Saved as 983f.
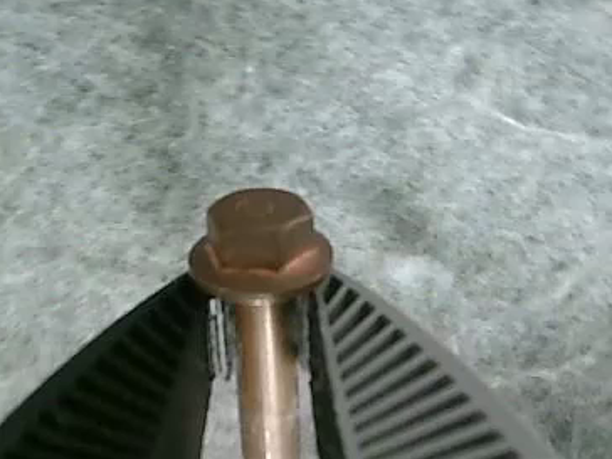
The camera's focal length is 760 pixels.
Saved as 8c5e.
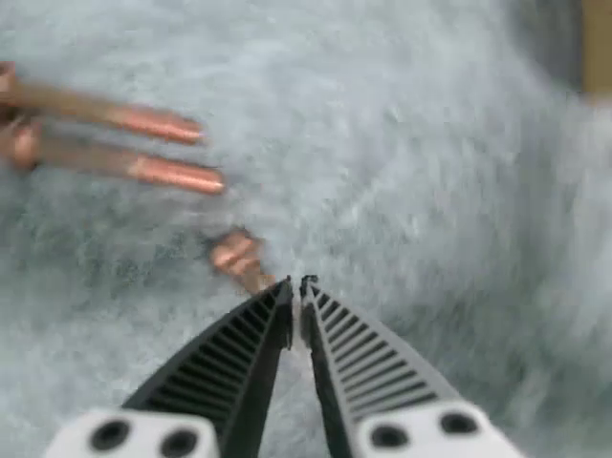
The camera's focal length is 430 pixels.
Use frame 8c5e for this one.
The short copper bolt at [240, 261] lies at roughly 14 centimetres from the camera.
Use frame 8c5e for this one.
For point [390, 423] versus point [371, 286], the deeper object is point [371, 286].
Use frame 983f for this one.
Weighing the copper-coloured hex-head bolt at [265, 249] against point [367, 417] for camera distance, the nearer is point [367, 417].
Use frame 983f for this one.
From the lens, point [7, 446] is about 9 centimetres away.
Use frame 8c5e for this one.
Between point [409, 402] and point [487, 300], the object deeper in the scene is point [487, 300].
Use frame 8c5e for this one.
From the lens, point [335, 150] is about 16 centimetres away.
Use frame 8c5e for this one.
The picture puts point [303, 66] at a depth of 16 centimetres.
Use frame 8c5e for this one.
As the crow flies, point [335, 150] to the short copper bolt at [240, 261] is 6 centimetres.
